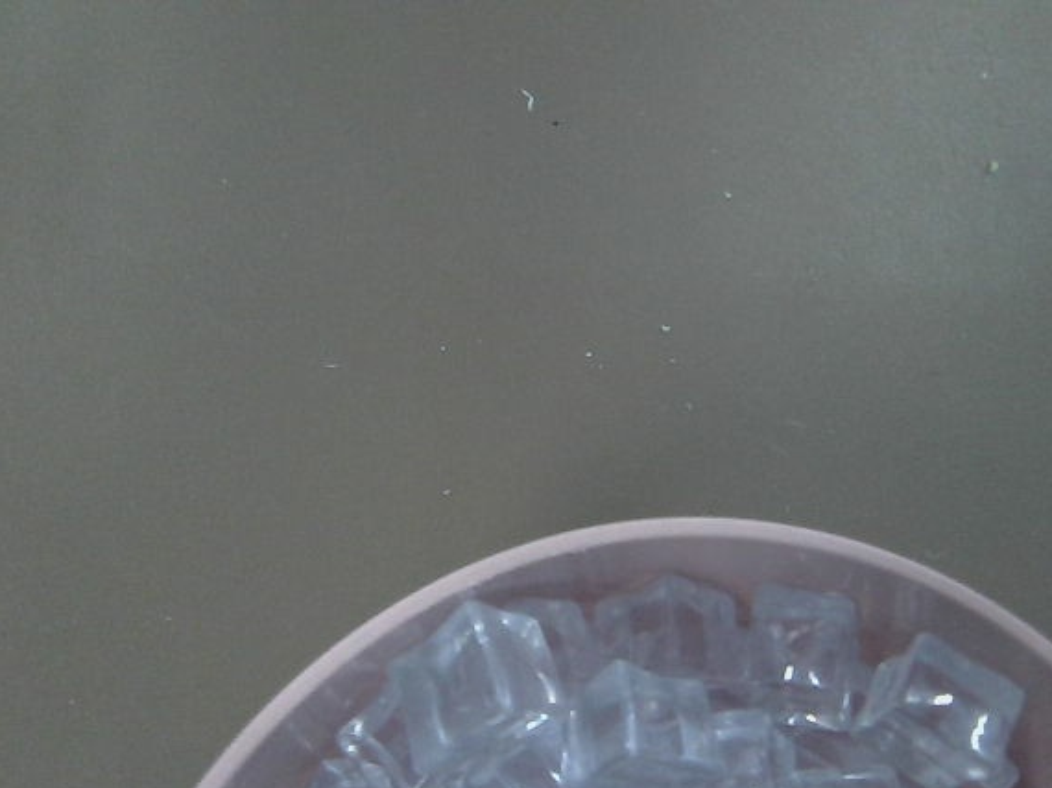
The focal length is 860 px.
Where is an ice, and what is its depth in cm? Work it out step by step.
Position in the image: (938, 715)
Endpoints: (873, 679), (1006, 758)
Apparent size = √((1006 − 873)² + (758 − 679)²) = 155 px
Physical size ≈ 3.0 cm
Depth = focal length × physical size ÷ apparent size = 860 × 3.0 ÷ 155 = 16.6 cm
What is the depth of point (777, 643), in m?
0.171
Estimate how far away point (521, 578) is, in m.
0.149
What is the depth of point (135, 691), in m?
0.223
